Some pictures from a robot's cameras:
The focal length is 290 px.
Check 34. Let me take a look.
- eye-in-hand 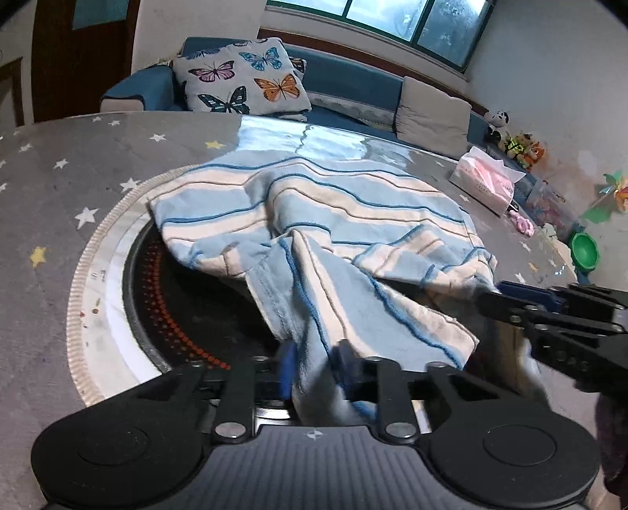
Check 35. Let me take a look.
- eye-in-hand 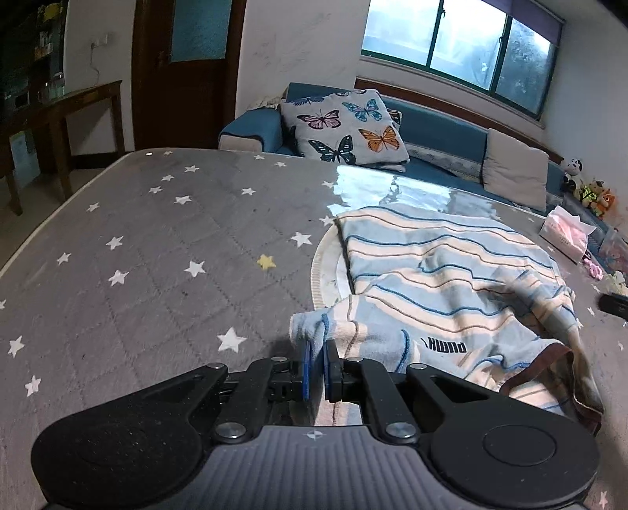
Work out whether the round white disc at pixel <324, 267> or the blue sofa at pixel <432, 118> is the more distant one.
The blue sofa

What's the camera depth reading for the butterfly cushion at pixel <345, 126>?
53.1 inches

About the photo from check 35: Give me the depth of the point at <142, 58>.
54.2 inches

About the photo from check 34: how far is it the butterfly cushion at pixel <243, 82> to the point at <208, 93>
6.7 inches

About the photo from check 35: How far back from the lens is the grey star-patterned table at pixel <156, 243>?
11.8 inches

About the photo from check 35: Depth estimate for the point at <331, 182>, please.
18.9 inches

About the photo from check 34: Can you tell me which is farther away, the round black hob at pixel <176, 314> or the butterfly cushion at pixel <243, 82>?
The butterfly cushion

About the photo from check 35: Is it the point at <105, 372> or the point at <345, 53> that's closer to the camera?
The point at <105, 372>

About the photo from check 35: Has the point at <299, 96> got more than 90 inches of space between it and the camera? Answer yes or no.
No

